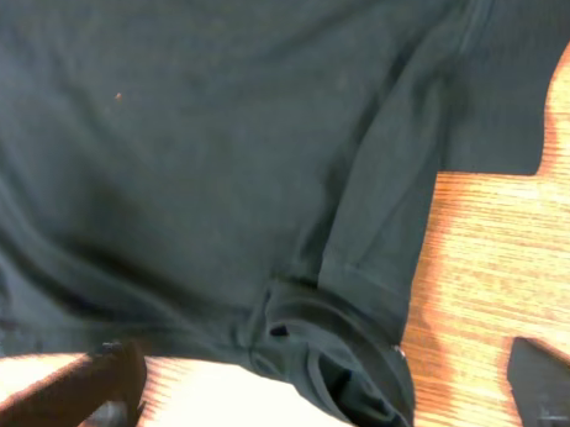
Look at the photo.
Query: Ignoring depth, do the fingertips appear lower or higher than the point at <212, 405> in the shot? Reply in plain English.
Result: In the shot, the fingertips appear higher than the point at <212, 405>.
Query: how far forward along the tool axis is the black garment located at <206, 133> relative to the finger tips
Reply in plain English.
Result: Around 22.9 centimeters forward.
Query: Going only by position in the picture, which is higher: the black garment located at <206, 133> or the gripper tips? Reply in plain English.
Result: The black garment located at <206, 133> is higher in the picture.
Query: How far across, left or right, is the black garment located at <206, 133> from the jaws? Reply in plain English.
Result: Around 10.0 centimeters to the left.
